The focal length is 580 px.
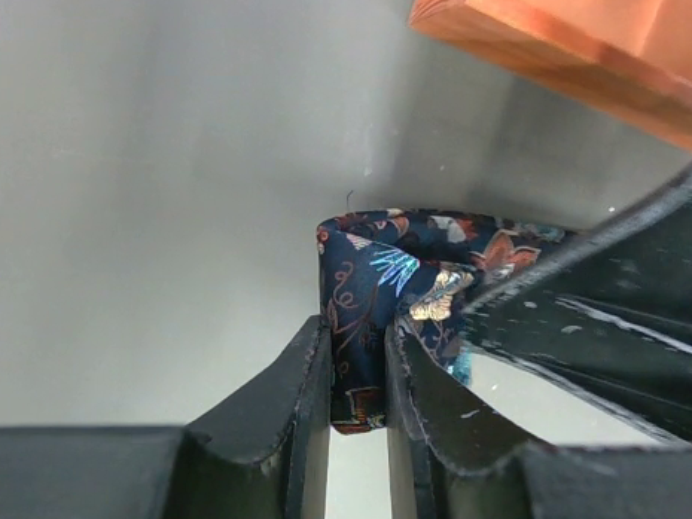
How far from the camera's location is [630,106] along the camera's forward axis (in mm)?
196

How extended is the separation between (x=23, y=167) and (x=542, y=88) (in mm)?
179

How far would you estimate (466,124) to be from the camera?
0.682 feet

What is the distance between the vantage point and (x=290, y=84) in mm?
192

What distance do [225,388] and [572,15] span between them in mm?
183

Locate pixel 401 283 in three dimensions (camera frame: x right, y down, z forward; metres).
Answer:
(0.013, 0.005, 0.134)

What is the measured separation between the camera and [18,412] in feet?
0.646

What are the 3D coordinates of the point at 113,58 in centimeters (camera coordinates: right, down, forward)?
(-7.2, -6.2, 17.9)

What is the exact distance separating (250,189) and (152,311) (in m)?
0.053

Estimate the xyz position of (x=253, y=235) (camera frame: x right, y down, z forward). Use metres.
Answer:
(-0.032, -0.008, 0.200)

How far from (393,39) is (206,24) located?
62 millimetres

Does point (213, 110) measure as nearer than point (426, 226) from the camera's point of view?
No

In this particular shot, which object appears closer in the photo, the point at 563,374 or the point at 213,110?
the point at 563,374

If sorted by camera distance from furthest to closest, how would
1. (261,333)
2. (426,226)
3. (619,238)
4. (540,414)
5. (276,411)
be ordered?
(540,414)
(261,333)
(426,226)
(619,238)
(276,411)

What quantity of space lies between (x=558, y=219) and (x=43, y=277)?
7.31 inches

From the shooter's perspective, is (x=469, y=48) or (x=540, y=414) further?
(x=540, y=414)

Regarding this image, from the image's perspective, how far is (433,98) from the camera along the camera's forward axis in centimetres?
20.3

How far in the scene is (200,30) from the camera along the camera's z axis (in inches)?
7.17

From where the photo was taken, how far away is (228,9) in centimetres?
18.2

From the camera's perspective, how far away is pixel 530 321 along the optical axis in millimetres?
163

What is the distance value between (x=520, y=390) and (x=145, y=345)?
0.487 ft

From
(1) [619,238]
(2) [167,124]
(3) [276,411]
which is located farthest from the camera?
(2) [167,124]

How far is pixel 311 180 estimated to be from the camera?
0.658 ft
